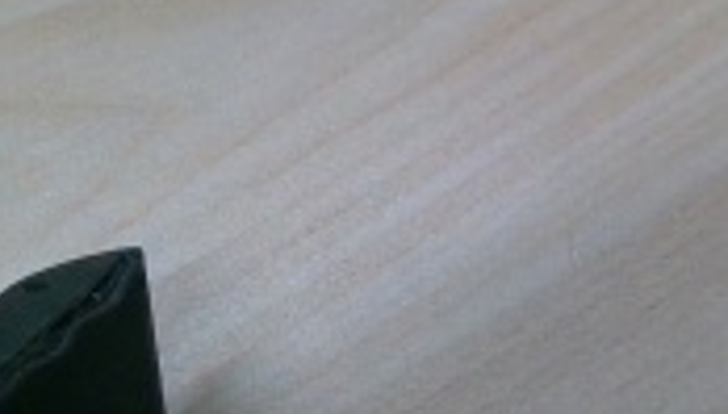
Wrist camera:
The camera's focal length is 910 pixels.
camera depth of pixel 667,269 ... 4 in
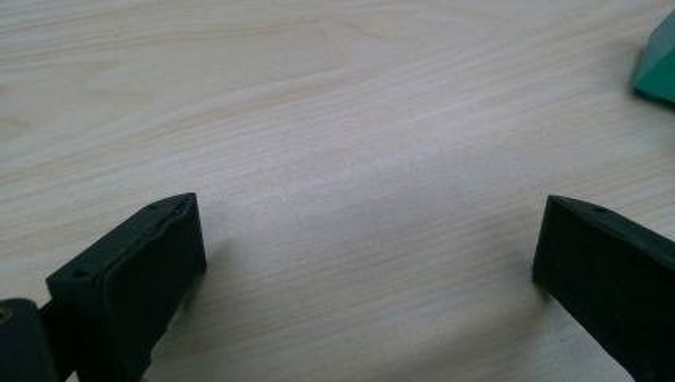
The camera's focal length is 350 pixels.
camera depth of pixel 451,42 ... 5 in
